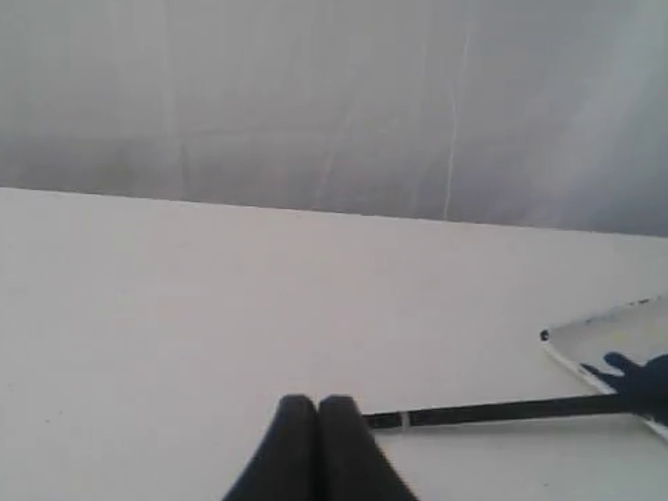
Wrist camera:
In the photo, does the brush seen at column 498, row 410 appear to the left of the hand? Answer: no
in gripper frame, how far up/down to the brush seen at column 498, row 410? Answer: down by 16.5 cm
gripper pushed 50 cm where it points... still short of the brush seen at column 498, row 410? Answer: no
